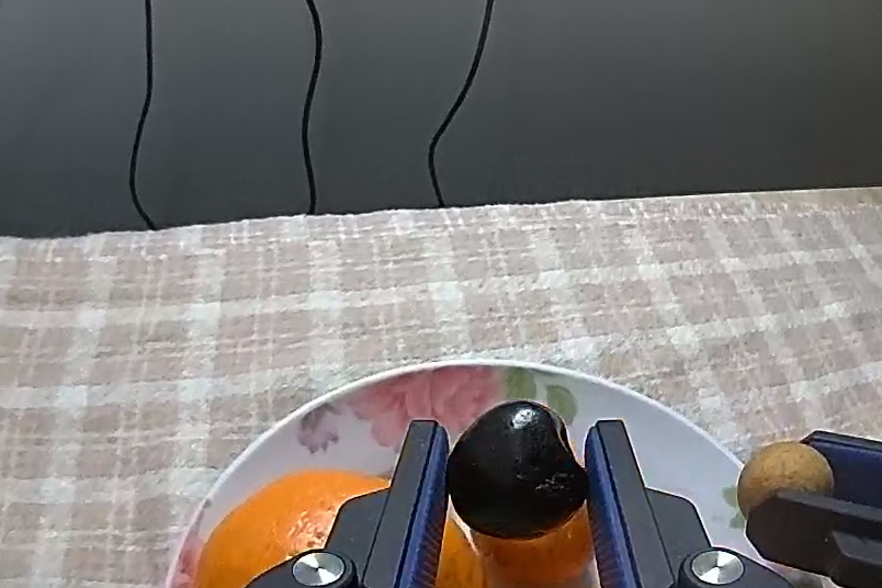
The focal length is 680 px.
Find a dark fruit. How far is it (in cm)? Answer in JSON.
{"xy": [515, 481], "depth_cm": 11.0}
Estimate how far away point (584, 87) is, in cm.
43.6
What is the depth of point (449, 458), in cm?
11.9
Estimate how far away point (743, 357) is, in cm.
27.7
